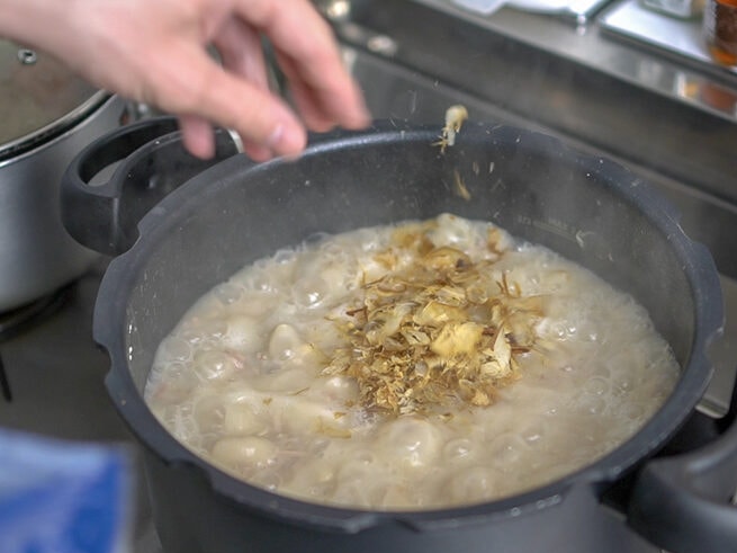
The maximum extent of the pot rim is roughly 24 cm.
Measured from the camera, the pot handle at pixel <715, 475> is 63 cm away.
